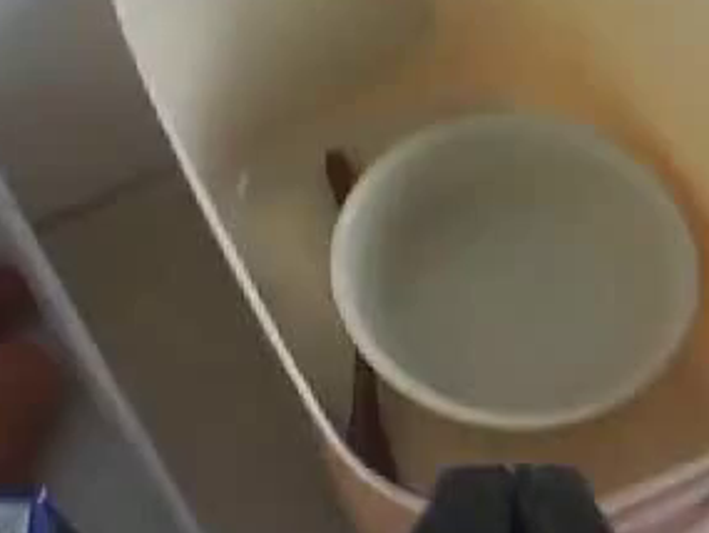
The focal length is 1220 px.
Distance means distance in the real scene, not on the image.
### Determine the distance from pixel (250, 469) to pixel (700, 531). Roughly is fine.
about 0.16 meters

### Determine the distance from pixel (327, 382) to pixel (697, 452). Roughly is fine.
about 0.14 meters

### Determine the distance from pixel (262, 88) to pixel (18, 53). Roughly is fine.
about 0.10 meters

